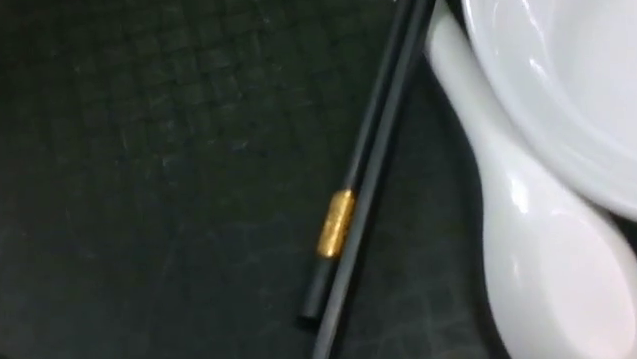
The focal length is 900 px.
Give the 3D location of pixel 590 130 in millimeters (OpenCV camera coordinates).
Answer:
(79, -14, 265)

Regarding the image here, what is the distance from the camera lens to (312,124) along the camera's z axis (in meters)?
0.280

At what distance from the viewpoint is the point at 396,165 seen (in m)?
0.272

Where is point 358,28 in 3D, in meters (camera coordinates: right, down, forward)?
(0.013, -0.048, 0.294)

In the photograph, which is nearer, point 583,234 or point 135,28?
point 583,234

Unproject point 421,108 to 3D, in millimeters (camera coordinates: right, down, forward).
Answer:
(32, -22, 280)

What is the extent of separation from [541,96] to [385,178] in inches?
1.97

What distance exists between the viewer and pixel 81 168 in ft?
0.912

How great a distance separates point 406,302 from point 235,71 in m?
0.094

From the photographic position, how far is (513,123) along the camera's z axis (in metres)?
0.248

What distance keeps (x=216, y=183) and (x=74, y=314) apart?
5.6cm

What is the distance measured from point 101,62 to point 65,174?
41mm

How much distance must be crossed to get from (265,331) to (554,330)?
7.8cm

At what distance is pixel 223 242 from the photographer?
0.264m

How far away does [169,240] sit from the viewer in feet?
0.870

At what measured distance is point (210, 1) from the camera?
30.3 cm

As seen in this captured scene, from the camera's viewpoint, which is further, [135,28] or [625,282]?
[135,28]

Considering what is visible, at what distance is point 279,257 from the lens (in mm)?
261

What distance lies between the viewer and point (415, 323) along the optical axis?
0.819 feet

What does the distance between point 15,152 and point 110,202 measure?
36 millimetres
